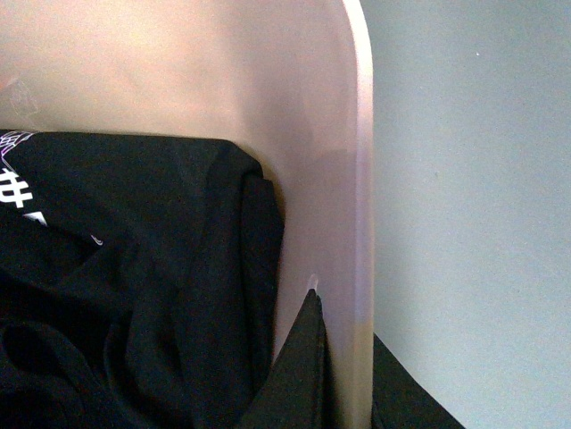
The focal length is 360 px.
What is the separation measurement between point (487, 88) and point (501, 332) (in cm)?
25.5

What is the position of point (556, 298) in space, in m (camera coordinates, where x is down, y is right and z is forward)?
(0.079, 0.268, 0.348)

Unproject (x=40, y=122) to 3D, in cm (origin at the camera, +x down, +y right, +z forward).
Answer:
(-5.8, -14.9, 21.4)

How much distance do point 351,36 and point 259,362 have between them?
0.462 feet

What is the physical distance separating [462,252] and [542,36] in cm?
27.1

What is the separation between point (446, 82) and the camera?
380 millimetres

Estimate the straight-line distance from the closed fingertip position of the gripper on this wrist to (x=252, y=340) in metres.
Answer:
0.08

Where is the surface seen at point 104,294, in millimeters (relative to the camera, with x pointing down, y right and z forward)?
(46, -110, 214)

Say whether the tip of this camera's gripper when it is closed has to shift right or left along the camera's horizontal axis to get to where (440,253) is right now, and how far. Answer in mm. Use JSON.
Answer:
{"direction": "right", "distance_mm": 144}

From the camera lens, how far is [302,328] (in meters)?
0.08

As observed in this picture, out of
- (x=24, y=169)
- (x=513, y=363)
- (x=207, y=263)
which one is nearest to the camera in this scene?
(x=207, y=263)

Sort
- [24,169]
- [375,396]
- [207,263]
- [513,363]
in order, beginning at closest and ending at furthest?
[375,396] < [207,263] < [24,169] < [513,363]

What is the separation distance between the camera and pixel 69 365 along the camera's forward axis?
8.01 inches

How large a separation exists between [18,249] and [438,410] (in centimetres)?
25.1

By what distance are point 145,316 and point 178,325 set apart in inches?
1.12

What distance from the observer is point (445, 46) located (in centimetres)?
38.7

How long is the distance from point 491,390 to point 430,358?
63 millimetres

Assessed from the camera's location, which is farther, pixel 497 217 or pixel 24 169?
pixel 497 217

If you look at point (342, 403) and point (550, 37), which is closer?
point (342, 403)

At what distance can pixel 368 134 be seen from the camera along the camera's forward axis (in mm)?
72

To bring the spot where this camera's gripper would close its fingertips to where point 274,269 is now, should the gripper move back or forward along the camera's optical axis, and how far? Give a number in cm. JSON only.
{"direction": "forward", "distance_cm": 7.9}

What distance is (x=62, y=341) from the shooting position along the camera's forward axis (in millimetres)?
203

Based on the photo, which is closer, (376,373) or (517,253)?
(376,373)

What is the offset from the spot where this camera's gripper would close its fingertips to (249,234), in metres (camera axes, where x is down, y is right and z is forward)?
(-0.014, -0.027, 0.084)

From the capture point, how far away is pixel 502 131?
0.38m

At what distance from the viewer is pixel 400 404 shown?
62 millimetres

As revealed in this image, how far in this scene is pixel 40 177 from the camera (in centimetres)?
21.6
